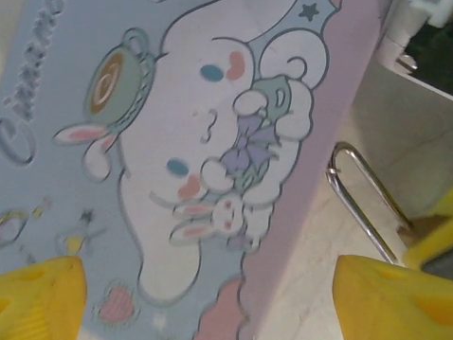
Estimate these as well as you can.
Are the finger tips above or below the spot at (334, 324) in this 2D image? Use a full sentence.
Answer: The finger tips appear above the spot at (334, 324) in the 2D image.
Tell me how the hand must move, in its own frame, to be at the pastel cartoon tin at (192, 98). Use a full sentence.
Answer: The three-part move needed to put the fingertips on the pastel cartoon tin at (192, 98) is 0.005 m left, 0.028 m up and 0.052 m forward.
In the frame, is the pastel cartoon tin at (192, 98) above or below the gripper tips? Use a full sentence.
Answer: The pastel cartoon tin at (192, 98) appears above the gripper tips in the frame.
